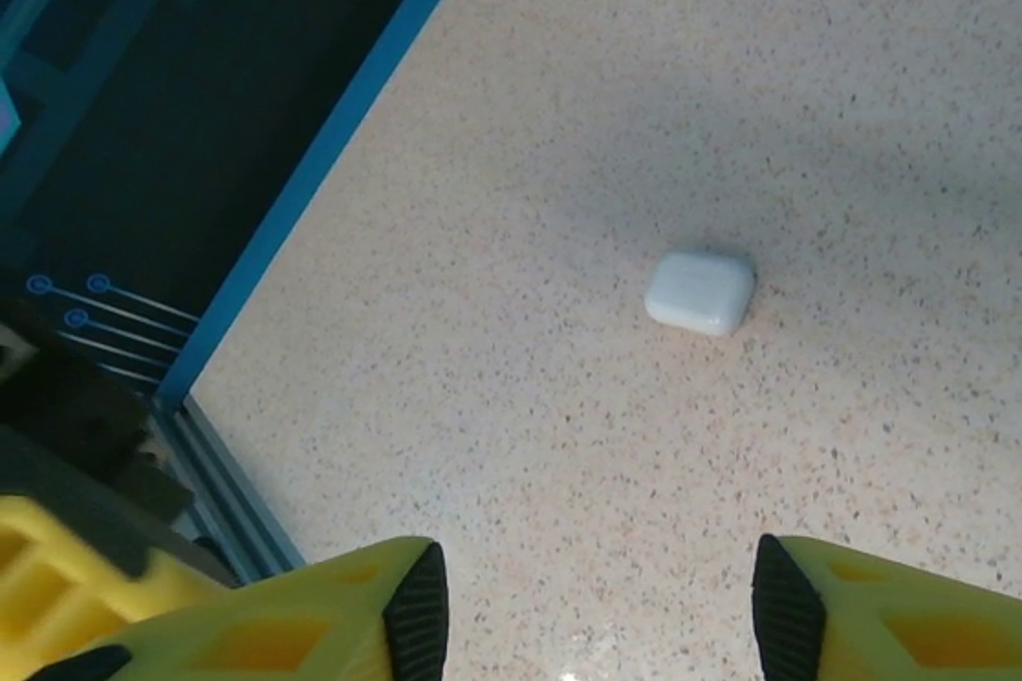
The depth of the charging case is 39 cm.
For the charging case, the width is 6 cm.
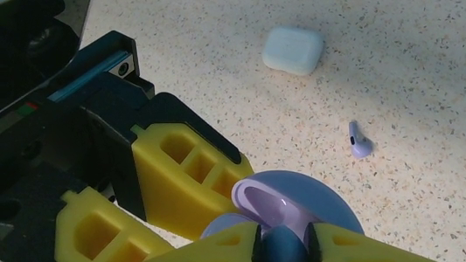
The depth of the speckled table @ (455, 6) is 29 cm.
For the white case, the width is 6 cm.
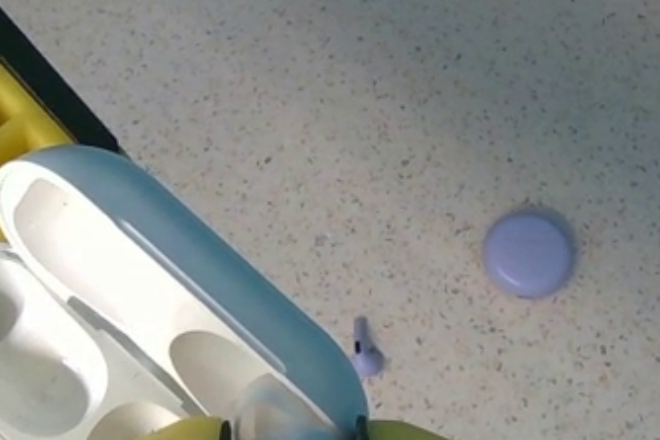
The depth of the case is 11 cm.
For the flat round purple disc, the width is 5 cm.
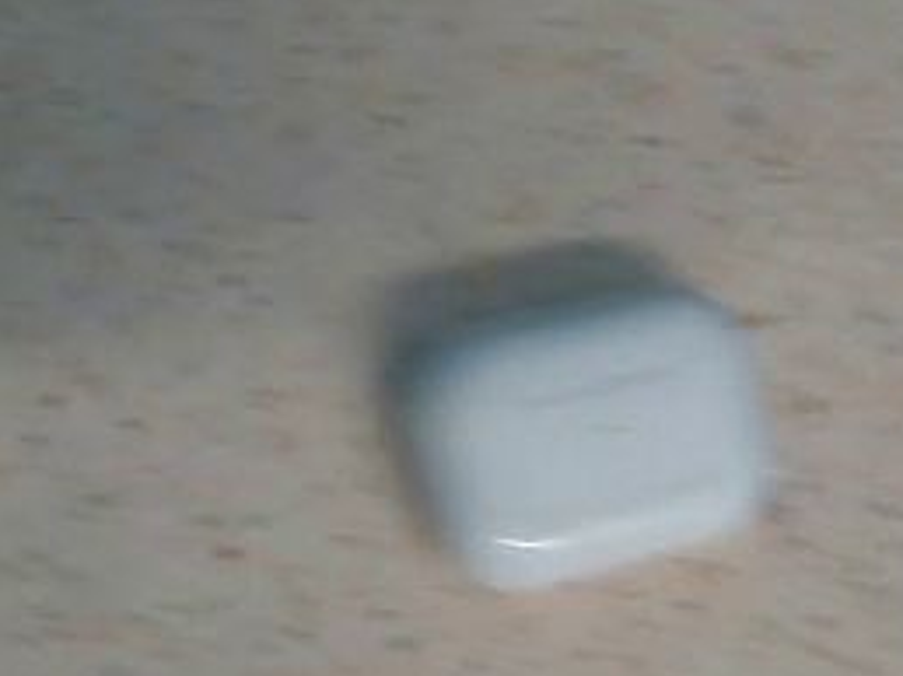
The depth of the charging case is 22 cm.
